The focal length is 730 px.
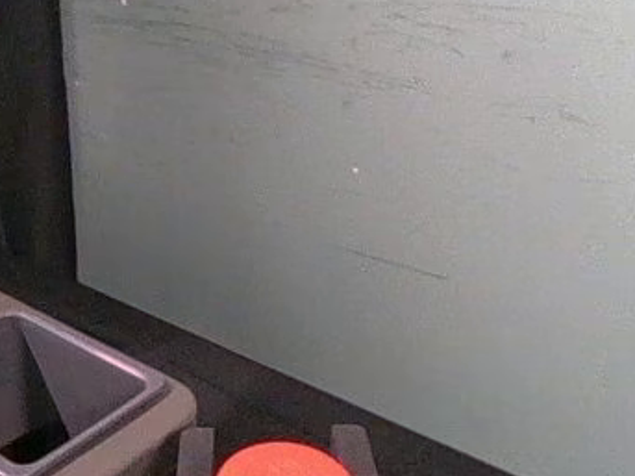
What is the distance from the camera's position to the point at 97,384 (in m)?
0.209

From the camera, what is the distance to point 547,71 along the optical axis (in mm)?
644

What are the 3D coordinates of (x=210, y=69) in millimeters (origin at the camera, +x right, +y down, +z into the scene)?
(-122, -192, 810)

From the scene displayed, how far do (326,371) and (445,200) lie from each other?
26.5 cm

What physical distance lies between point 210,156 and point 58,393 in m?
0.649

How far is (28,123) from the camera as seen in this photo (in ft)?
2.956

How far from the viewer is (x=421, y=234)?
75.3cm

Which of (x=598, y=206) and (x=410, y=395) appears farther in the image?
(x=410, y=395)

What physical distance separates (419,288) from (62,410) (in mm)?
584

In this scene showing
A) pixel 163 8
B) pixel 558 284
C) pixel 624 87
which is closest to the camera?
pixel 624 87

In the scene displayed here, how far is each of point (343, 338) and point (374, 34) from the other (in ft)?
1.116

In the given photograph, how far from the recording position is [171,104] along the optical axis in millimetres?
854

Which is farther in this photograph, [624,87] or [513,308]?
[513,308]

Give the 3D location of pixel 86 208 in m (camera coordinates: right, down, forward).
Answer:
(-0.323, -0.041, 0.989)

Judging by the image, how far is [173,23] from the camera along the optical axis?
813 mm

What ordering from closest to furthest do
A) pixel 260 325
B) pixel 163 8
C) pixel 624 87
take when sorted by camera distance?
pixel 624 87 < pixel 163 8 < pixel 260 325

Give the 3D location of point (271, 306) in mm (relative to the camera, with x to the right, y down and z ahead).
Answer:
(-57, 81, 882)

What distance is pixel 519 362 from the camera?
75.0cm

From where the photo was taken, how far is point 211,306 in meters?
0.929

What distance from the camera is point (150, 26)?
83.1cm

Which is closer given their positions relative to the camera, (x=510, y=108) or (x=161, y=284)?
(x=510, y=108)

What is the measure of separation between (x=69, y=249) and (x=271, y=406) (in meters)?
0.649

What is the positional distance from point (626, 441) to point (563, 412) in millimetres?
57
